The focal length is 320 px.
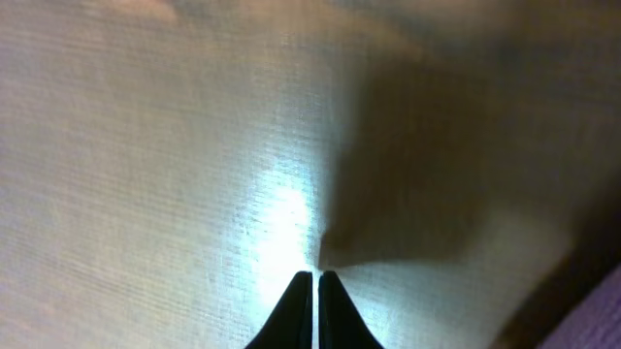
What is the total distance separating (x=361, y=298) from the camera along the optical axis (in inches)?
4.18

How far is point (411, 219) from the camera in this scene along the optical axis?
0.095 metres

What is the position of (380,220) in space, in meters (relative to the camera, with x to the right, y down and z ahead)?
(0.021, 0.014, 0.097)

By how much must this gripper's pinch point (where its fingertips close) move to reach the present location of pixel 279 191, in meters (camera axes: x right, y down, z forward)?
(-0.010, -0.028, 0.008)

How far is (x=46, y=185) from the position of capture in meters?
0.127

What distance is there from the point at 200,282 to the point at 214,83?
0.075 metres

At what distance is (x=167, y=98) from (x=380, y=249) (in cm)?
8.5

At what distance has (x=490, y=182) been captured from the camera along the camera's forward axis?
87 mm

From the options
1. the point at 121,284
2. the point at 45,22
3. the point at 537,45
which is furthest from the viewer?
the point at 121,284

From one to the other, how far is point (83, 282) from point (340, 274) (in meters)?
0.114

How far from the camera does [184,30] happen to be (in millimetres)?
96

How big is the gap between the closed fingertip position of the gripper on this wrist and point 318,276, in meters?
0.013

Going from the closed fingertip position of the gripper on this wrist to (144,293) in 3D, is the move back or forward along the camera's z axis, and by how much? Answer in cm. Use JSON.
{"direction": "forward", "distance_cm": 3.4}

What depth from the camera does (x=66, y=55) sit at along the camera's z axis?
0.109 m

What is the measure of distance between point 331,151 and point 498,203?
50 mm

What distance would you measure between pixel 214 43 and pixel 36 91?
0.250ft

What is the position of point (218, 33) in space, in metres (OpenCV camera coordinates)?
(-0.028, -0.043, 0.094)

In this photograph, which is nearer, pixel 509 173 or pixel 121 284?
pixel 509 173

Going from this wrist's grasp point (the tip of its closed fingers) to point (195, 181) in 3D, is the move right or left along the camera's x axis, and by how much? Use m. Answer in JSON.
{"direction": "left", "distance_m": 0.040}

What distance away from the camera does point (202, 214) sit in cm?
11.2

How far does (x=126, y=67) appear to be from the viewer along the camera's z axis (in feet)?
0.342

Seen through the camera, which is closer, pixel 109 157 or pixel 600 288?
pixel 600 288

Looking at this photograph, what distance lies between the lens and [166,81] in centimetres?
10.2

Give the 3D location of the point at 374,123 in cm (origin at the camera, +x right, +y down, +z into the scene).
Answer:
(1.8, -1.5, 9.1)

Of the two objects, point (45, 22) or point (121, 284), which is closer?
point (45, 22)

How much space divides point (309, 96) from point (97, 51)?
75 mm

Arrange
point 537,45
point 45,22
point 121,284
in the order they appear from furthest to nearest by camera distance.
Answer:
point 121,284 > point 45,22 > point 537,45
